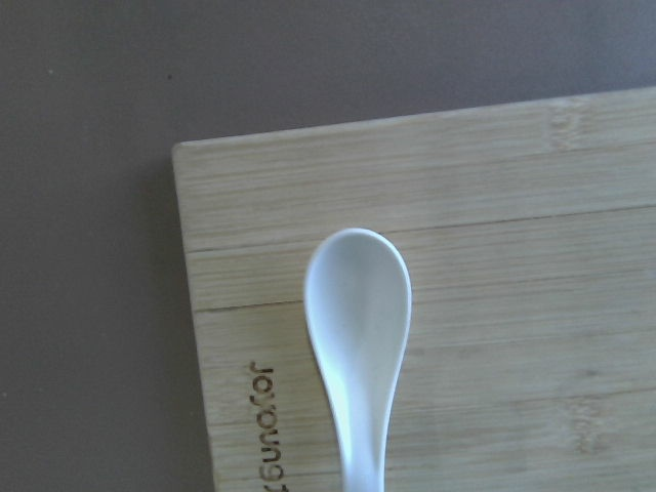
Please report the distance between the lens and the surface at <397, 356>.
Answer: 16.5 centimetres, roughly.
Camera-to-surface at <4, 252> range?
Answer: 19.7 centimetres.
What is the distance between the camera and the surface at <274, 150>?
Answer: The depth is 17.3 centimetres.
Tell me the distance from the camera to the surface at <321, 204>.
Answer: I'd say 17.4 centimetres.
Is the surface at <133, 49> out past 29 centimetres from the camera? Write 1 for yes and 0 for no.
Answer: 0
